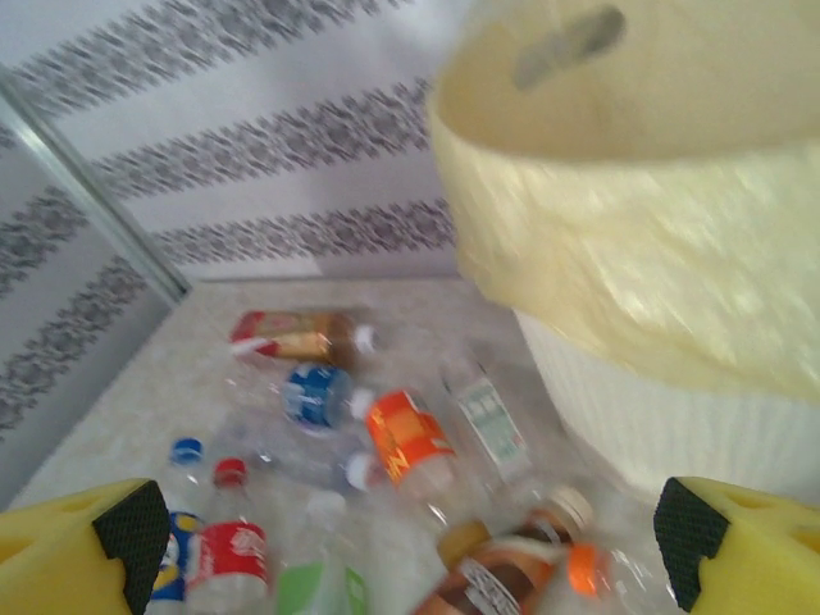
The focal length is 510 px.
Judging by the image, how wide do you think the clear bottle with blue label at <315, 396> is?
roughly 0.070 meters

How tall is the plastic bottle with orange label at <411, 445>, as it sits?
roughly 0.062 meters

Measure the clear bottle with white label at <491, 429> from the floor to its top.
roughly 0.062 meters

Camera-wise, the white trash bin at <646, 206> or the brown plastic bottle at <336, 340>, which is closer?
the white trash bin

